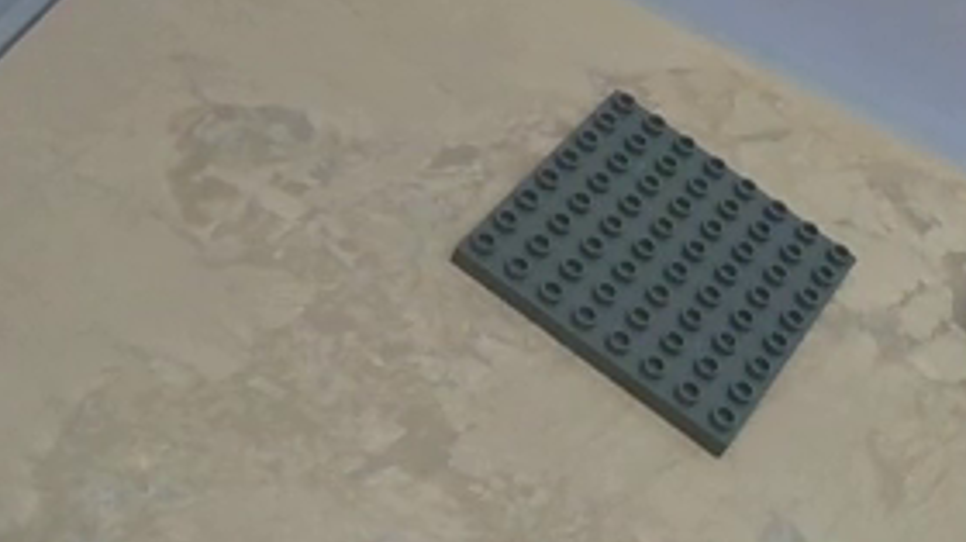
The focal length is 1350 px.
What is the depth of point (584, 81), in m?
0.599
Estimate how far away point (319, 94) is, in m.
0.550
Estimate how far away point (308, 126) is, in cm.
53.9
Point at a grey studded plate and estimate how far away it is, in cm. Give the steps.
Position in the image: (653, 260)
Endpoints: (535, 172), (788, 357)
Span in the image = √((788 − 535)² + (357 − 172)²) = 313 px
Physical span ≈ 12.5 cm
Distance = focal length × physical span ÷ span in the image = 1350 × 12.5 ÷ 313 = 53.9 cm
